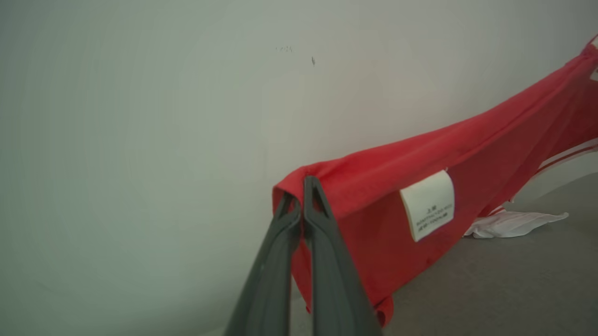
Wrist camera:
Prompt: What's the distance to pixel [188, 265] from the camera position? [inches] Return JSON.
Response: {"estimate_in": 13}

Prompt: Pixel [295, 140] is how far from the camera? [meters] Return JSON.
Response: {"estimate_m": 0.32}

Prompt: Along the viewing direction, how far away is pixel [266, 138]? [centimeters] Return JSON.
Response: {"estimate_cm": 32}

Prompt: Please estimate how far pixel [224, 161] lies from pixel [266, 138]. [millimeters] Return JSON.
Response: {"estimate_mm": 67}

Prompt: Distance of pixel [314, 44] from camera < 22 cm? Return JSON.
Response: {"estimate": false}

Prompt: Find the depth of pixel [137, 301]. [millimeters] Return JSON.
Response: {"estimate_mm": 308}

